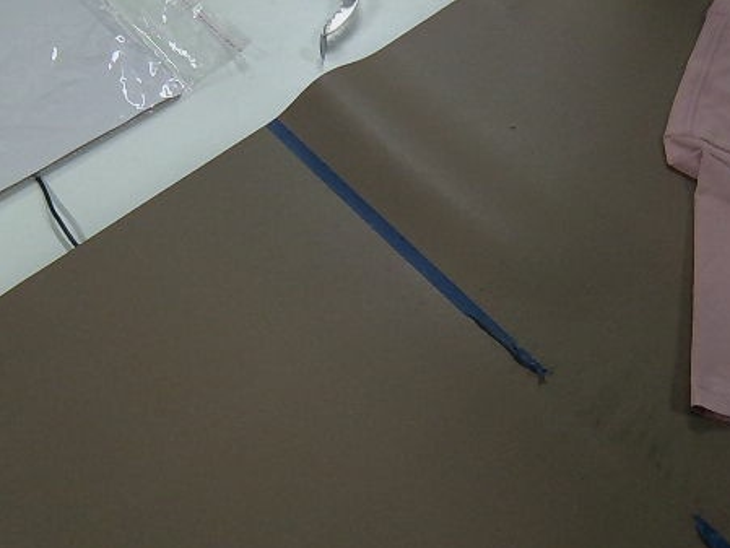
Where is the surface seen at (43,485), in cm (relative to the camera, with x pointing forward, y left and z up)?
(40.3, 17.3, -11.4)

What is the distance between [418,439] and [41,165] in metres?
0.42

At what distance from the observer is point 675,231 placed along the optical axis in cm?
47.7

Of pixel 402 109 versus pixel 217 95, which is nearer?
pixel 402 109

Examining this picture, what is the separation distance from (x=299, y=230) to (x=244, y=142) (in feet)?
0.27

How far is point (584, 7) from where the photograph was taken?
57.8 centimetres

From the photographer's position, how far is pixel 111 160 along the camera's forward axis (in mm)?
644

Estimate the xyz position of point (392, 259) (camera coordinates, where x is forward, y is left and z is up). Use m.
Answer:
(0.469, -0.017, 0.009)

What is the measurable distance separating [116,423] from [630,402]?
0.941 feet

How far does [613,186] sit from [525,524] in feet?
0.75

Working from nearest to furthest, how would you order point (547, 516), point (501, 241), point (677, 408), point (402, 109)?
point (547, 516) < point (677, 408) < point (501, 241) < point (402, 109)

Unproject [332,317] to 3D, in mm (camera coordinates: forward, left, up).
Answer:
(450, 19, -26)

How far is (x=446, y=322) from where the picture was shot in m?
0.45

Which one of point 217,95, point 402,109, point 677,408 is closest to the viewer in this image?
point 677,408

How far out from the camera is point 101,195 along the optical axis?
62.5 cm

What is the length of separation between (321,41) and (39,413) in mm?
423

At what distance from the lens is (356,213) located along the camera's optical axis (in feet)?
1.60

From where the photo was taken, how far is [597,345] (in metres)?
0.44

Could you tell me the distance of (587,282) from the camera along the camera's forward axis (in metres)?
0.46

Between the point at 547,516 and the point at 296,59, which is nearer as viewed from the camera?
the point at 547,516

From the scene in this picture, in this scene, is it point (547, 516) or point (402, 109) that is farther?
point (402, 109)

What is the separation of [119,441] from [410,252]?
203 mm

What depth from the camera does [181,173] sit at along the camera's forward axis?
2.089ft
